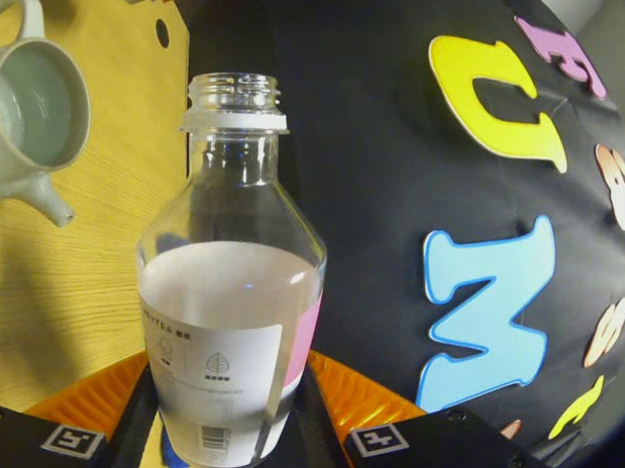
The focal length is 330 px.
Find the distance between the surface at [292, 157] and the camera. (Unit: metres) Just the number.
0.424
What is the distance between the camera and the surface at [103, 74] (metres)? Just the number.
0.234
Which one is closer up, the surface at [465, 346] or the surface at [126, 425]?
surface at [126, 425]
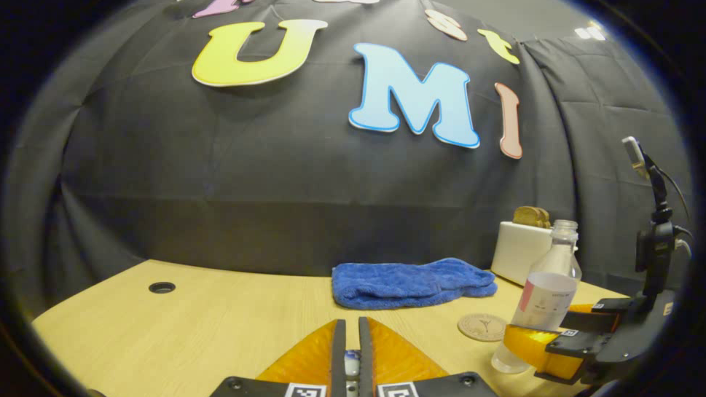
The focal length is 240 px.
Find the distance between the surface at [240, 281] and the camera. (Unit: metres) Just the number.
0.415
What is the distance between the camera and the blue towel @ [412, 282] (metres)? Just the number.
0.410
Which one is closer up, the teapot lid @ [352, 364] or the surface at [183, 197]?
teapot lid @ [352, 364]
